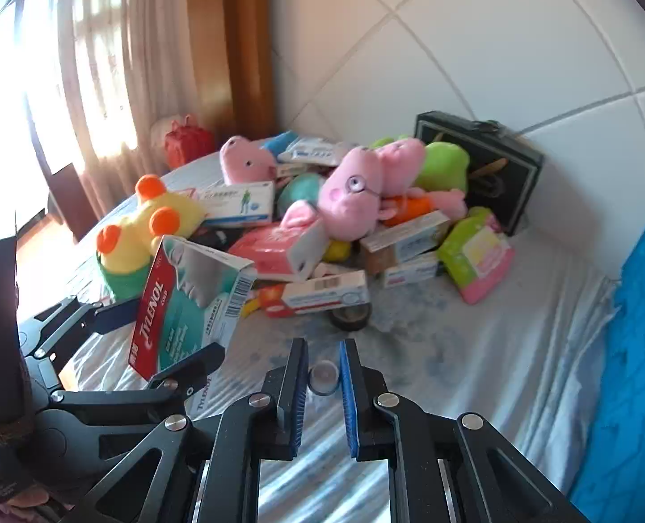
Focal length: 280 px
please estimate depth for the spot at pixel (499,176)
43.1 cm.
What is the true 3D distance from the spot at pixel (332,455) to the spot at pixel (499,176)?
52.9 cm.
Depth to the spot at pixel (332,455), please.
22.8 cm.
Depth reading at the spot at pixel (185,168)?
73.0 cm.
